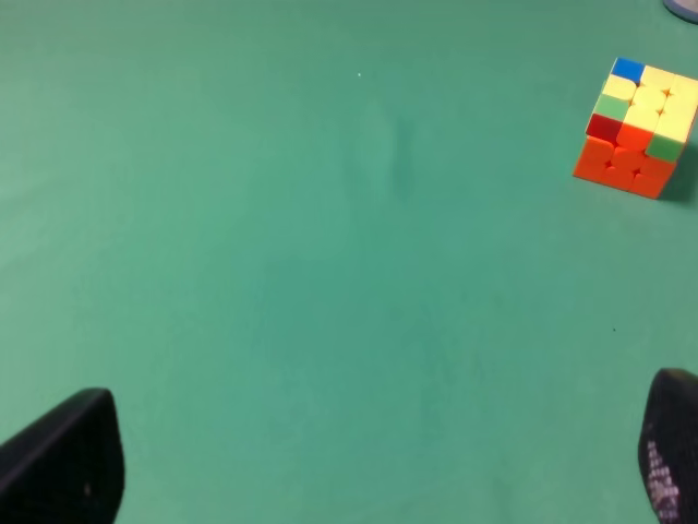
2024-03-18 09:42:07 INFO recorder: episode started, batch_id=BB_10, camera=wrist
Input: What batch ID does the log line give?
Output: BB_10
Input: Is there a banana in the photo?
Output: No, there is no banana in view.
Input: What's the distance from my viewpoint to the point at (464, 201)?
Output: ~42.3 centimeters.
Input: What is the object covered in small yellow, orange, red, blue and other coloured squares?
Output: A puzzle cube.
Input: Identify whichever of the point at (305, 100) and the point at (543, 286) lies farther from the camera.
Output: The point at (305, 100).
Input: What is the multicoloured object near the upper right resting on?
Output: On a plain green surface.
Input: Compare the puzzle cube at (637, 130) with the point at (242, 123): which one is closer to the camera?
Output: The puzzle cube at (637, 130).
